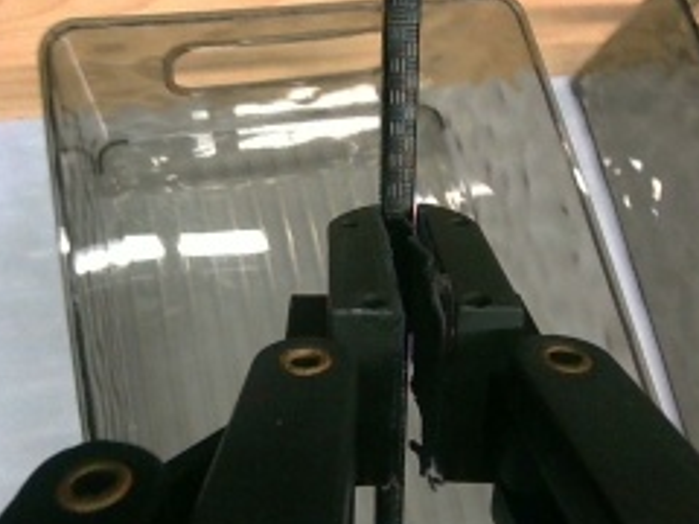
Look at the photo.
> Calculate the distance from the spot at pixel (120, 385) to the spot at pixel (24, 42). (Unit: inches) Answer in JSON.
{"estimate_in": 6.5}
> Estimate the true distance between the spot at pixel (653, 231) and the spot at pixel (286, 251). (Unit: inches) Answer in JSON.
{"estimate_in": 6.0}
> Please tell me whether the spot at pixel (263, 438) or the spot at pixel (353, 184) is farther from the camera. Answer in JSON.
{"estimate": "spot at pixel (353, 184)"}
> quick check: the spot at pixel (120, 385) or the spot at pixel (653, 231) closer to cam? Answer in JSON.
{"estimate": "spot at pixel (120, 385)"}
